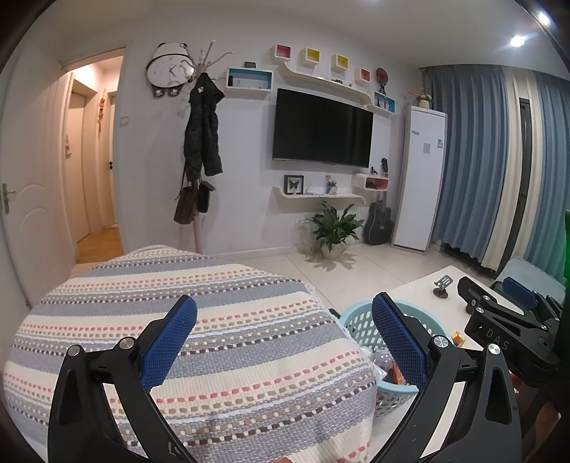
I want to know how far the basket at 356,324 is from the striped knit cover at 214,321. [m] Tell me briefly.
The distance is about 0.3 metres.
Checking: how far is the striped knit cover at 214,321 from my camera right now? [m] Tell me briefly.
The striped knit cover at 214,321 sits about 0.3 metres away.
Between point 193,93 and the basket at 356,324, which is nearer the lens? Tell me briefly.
The basket at 356,324 sits closer.
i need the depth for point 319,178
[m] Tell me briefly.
2.1 metres, roughly.
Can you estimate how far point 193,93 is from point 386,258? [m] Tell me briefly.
Around 2.3 metres.
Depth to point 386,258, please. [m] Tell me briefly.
Estimated at 2.2 metres.
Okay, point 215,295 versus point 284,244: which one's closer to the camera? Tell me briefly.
point 215,295
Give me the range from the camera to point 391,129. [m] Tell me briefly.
Approximately 2.2 metres.
